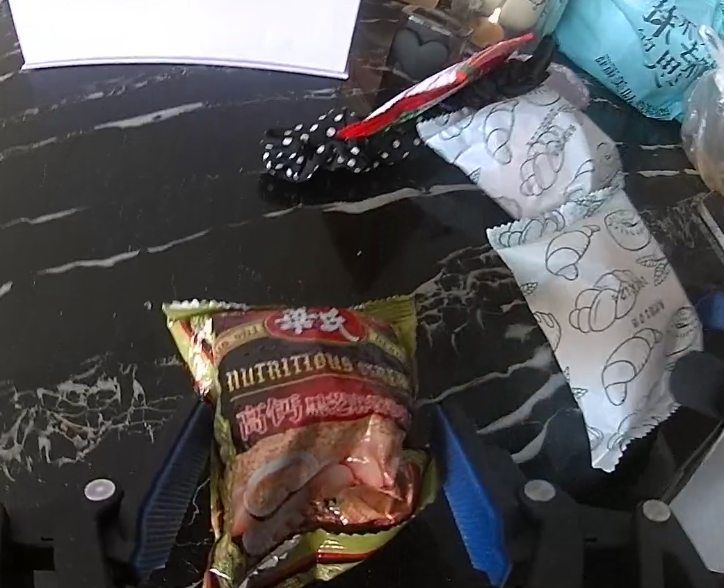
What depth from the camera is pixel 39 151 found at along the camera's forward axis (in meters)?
0.16

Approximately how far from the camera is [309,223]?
17.3 centimetres

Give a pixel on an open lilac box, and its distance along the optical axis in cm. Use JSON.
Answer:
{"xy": [188, 14], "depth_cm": 18.6}

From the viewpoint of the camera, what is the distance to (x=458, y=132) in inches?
7.19

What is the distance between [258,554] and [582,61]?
452 millimetres

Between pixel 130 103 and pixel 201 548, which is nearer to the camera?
pixel 201 548

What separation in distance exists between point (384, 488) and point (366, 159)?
13.7 centimetres

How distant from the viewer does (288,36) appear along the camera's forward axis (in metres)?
0.21

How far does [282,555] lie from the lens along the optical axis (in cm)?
8.3

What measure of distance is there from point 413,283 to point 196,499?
0.11m

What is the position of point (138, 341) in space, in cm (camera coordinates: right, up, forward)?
(-7.7, -1.7, 13.3)

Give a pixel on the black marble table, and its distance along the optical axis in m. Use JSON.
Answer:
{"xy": [62, 229], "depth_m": 0.146}

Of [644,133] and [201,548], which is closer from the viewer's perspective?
[201,548]

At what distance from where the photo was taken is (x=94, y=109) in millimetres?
182

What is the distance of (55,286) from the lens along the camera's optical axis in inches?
5.26

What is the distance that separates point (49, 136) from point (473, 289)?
22.4 centimetres

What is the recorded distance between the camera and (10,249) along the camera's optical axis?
135mm

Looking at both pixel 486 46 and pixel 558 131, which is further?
pixel 486 46

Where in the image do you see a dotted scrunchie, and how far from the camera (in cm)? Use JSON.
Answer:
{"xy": [320, 153], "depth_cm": 17.2}

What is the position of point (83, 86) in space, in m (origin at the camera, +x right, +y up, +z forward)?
(-0.161, 0.123, 0.190)

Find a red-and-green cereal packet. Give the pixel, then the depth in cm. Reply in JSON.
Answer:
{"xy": [313, 417], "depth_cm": 8.9}
